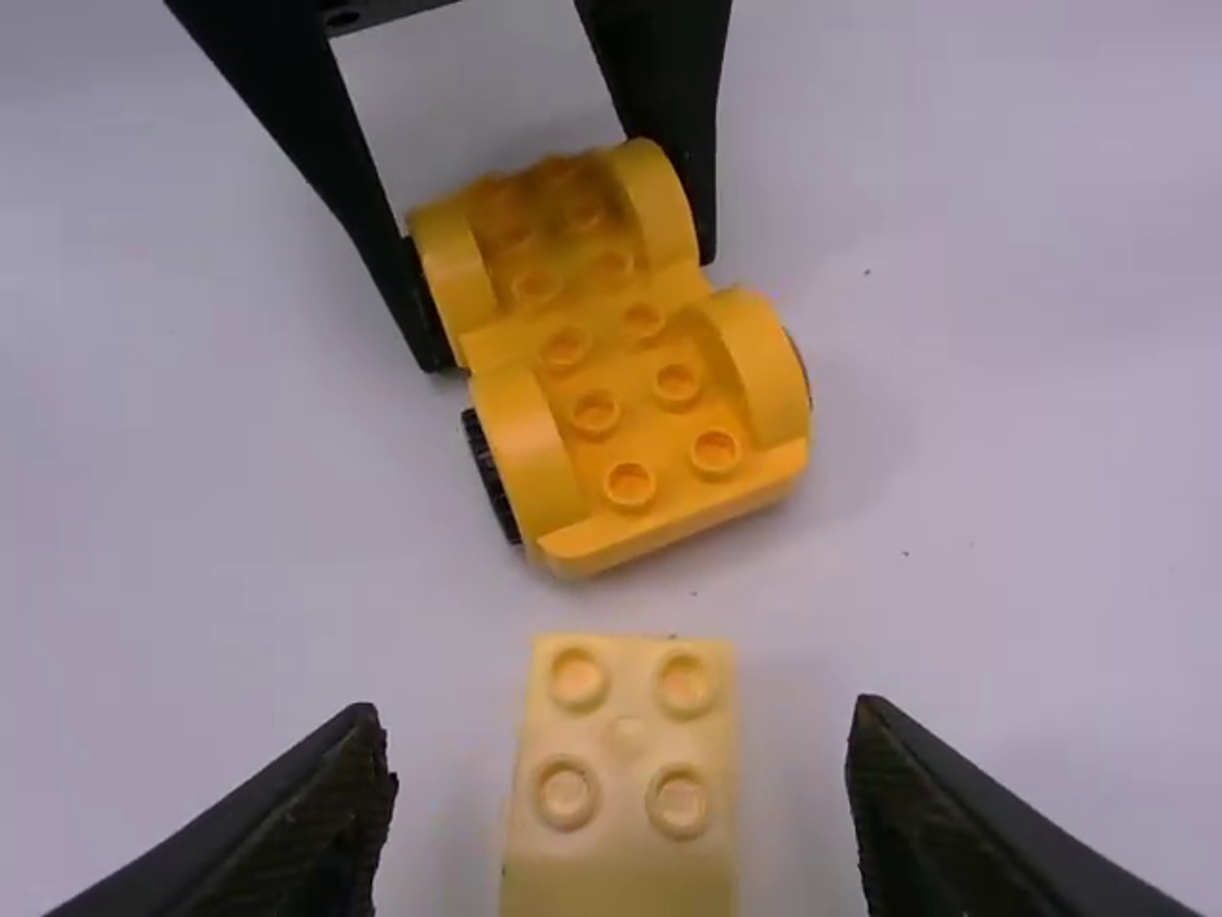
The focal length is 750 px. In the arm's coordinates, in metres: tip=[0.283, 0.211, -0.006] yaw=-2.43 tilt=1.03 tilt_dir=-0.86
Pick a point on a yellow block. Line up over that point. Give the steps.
Yellow block: pixel (625, 774)
Spot straight below the gripper: (620, 768)
Gap right in the image ~ 0.001 m
Gap up in the image ~ -0.001 m
Image right, in the arm's axes = (cos(yaw), sin(yaw)) = (cos(-2.43), sin(-2.43)) = (-0.757, -0.653)
Image up, in the arm's axes = (-sin(yaw), cos(yaw)) = (0.653, -0.757)
Move = gap right * image right + gap up * image up = 0.001 * (-0.757, -0.653) + (-0.001) * (0.653, -0.757) = (-0.001, 0.000) m
New position = tip + move = (0.283, 0.211) + (-0.001, 0.000) = (0.282, 0.211) m
Length of the move = sqrt((-0.001)**2 + 0.000**2) = 0.001 m
Already lined up (within 0.02 m)? 0.001 < 0.02, so yes
